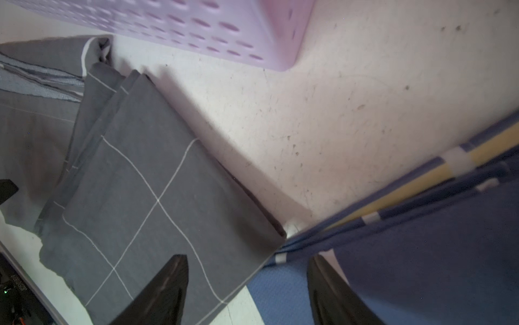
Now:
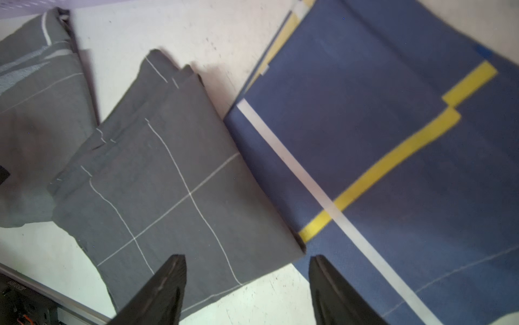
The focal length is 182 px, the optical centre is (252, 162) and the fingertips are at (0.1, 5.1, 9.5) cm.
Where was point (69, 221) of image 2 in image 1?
[54, 260]
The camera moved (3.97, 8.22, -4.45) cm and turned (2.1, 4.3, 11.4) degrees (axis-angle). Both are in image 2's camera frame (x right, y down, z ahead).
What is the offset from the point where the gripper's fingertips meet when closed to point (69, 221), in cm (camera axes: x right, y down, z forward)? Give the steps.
Same point in image 1: (54, 260)
Lens distortion: small
With the camera's turn undone = (54, 260) rotated by (-2.1, -4.3, -11.4) degrees = (43, 321)
Shift in y = 321 − 221 = 100 px
Pixels from centre = 321 − 162 = 159 px
Depth = (focal length × move down − pixels from centre × move ahead) ÷ shift = (182 × 8.22 − 159 × (-4.45)) ÷ 100 = (1496.04 − (-707.55)) ÷ 100 = 2203.59 ÷ 100 = 22.0 cm
Right of the camera ≈ -22.2 cm
Down from the camera ≈ 6.8 cm
Offset = (right, down, depth) − fingertips = (-22.2, 6.8, 22.0) − (0.1, 5.1, 9.5) = (-22.3, 1.7, 12.5) cm
Would the fingertips close on that exact spot? no
